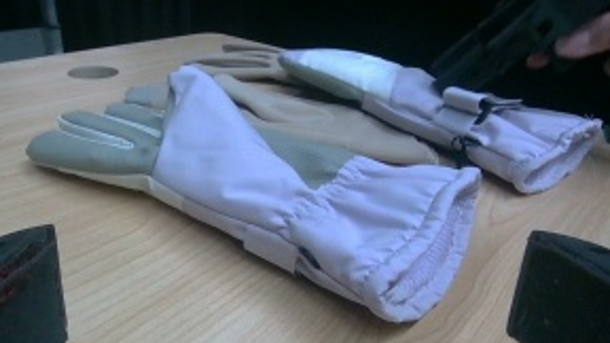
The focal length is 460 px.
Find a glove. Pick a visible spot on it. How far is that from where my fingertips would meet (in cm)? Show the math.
Where the fingertips would meet: pixel (282, 259), depth ~ 11.4 cm
Glove: pixel (526, 142), depth ~ 28.0 cm
Forward = object depth - fingertip depth = 28.0 - 11.4 = 16.6 cm
Right of the fingertips ~ 16.4 cm
Down from the fingertips ~ -6.0 cm
Distance = sqrt(forward**2 + right**2 + down**2) = sqrt(16.6**2 + 16.4**2 + (-6.0)**2) = 24.1 cm
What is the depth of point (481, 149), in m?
0.292
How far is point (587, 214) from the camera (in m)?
0.268
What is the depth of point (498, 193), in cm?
28.6
